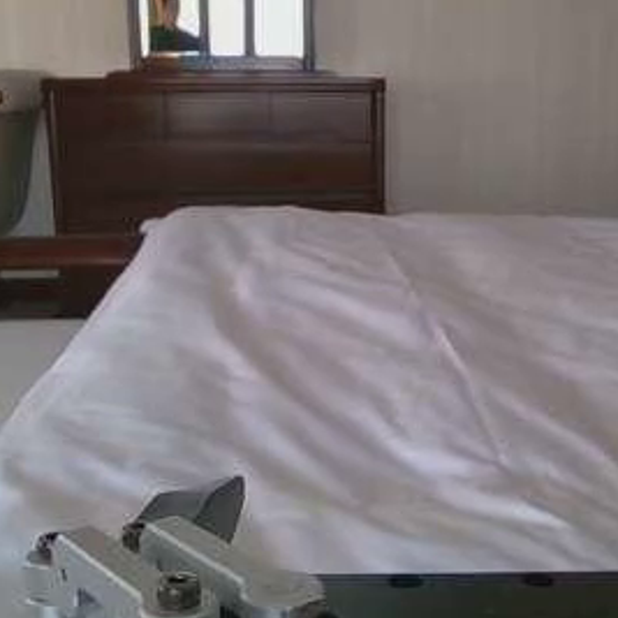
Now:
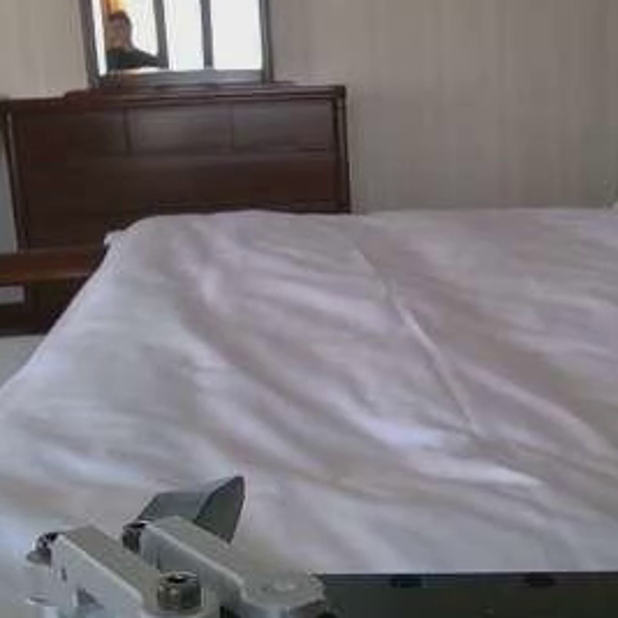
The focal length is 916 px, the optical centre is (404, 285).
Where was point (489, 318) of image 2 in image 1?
[521, 338]
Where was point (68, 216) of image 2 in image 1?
[105, 196]
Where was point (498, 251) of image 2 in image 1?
[532, 264]
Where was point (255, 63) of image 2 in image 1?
[297, 50]
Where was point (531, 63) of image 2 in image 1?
[572, 63]
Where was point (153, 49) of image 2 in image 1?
[196, 30]
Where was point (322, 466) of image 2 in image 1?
[351, 491]
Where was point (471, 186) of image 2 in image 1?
[505, 184]
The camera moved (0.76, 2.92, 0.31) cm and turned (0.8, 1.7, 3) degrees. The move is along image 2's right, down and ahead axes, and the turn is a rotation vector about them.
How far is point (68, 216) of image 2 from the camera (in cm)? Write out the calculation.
Match in image 1: (105, 196)
Lens distortion: small
Without the rotation = (105, 196) rotated by (-0.8, -1.7, -3) degrees = (71, 225)
Disparity in y = 225 - 216 = 9 px, too small to triangulate
Depth by eye ≈ 313.1 cm
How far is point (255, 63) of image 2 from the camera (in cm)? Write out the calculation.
Match in image 1: (297, 50)
Lens distortion: small
Without the rotation = (297, 50) rotated by (-0.8, -1.7, -3) degrees = (258, 69)
Disparity in y = 69 - 63 = 6 px, too small to triangulate
Depth by eye ≈ 355.0 cm
